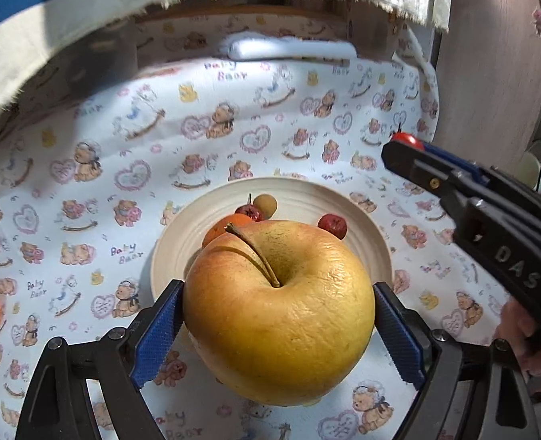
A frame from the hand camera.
So how far away from us is the spot at pixel (136,264) in this picture? In cm, please. -> Around 20.8 centimeters.
Say the depth of the spot at pixel (267,295). In cm, please. -> About 8.4 centimeters from the camera.
I want to know how far the spot at pixel (352,365) is from the camera. In cm, please. -> Depth: 8.1 centimeters.
What distance is the spot at pixel (78,202) from the camera at? In cm, please. -> Approximately 17.9 centimeters.
Compare the depth of the spot at pixel (177,399) and the spot at pixel (164,152). Which is farther? -> I'd go with the spot at pixel (164,152).
the depth at the spot at pixel (92,318)? In cm, please. -> The depth is 16.2 centimeters.
